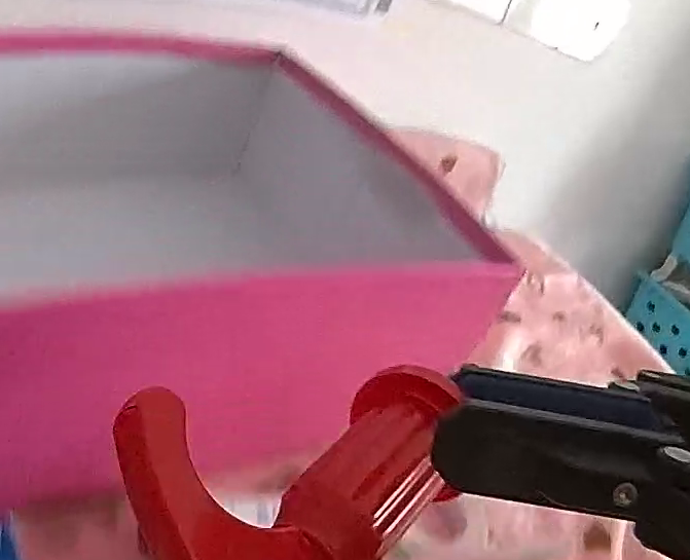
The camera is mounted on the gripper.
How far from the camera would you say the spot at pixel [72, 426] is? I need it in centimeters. 18.5 centimetres
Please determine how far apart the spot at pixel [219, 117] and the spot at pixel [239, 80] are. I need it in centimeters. 2.9 centimetres
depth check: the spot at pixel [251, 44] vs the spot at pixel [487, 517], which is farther The spot at pixel [251, 44]
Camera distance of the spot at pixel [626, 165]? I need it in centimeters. 76.1 centimetres
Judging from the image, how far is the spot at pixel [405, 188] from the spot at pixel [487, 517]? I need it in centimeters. 17.0 centimetres
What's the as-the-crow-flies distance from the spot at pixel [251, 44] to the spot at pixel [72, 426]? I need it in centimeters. 29.5 centimetres
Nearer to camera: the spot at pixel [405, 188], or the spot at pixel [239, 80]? The spot at pixel [405, 188]
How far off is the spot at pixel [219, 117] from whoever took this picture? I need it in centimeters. 41.7 centimetres
